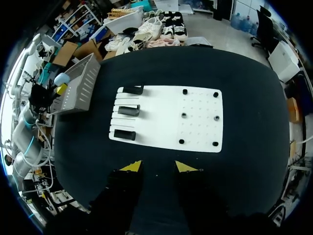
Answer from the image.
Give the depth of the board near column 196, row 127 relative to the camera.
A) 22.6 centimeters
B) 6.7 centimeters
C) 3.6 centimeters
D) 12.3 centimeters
A
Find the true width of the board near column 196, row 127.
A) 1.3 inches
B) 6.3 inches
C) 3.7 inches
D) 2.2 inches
B
